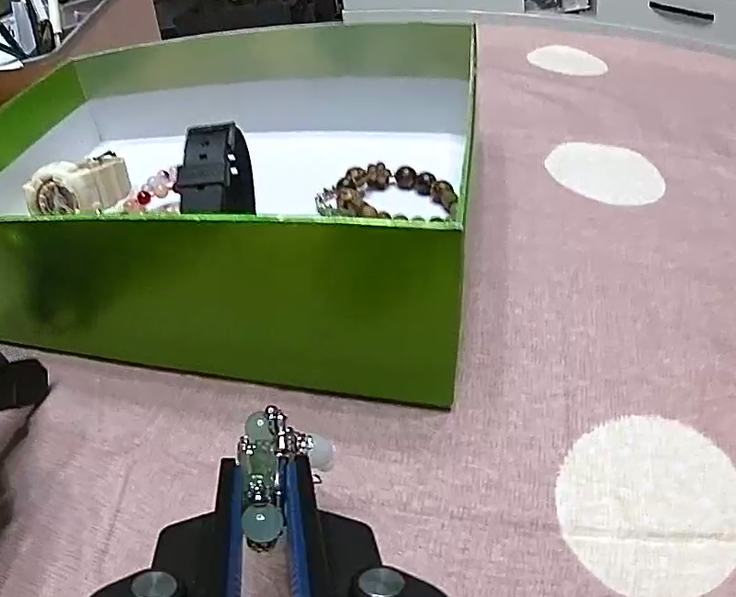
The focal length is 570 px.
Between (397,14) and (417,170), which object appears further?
(397,14)

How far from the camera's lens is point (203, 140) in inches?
8.63

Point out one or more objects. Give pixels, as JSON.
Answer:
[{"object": "pale bead-and-silver trinket", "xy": [267, 461]}, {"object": "brown bead bracelet", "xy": [391, 190]}]

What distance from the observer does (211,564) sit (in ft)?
0.252

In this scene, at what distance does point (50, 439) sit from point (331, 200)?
0.578 ft

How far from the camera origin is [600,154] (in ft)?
1.036

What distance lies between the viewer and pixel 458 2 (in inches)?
63.85

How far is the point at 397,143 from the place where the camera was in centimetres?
32.8

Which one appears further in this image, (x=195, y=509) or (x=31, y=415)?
(x=31, y=415)

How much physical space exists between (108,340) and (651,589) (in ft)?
0.685

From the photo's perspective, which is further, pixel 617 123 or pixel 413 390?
pixel 617 123

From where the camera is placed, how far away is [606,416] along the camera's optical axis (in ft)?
0.599

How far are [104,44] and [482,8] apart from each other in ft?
4.867

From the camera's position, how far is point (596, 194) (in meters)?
0.284

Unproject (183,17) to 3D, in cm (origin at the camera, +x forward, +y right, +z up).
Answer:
(162.2, -56.5, 93.3)

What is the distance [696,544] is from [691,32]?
190.2cm

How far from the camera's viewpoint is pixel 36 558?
148 millimetres

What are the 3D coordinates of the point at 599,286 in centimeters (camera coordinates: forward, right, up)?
(23.1, 10.1, 0.6)
